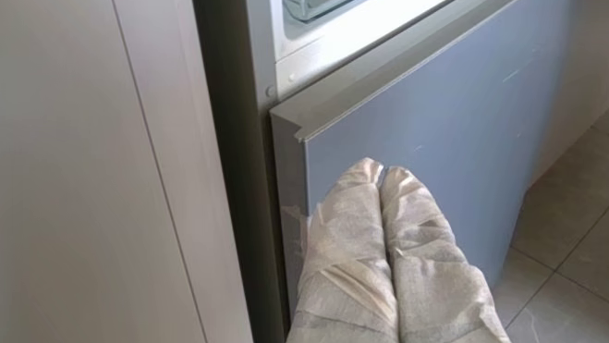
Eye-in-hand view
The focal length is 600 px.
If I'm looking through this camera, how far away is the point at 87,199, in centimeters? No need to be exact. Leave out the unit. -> 49
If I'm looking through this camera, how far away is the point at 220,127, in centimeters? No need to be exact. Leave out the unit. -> 61
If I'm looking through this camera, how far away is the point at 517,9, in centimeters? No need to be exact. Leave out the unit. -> 76
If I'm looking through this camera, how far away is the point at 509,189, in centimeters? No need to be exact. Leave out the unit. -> 108
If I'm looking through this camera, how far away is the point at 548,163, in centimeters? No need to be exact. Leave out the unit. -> 151
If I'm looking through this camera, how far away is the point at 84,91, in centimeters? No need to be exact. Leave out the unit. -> 45
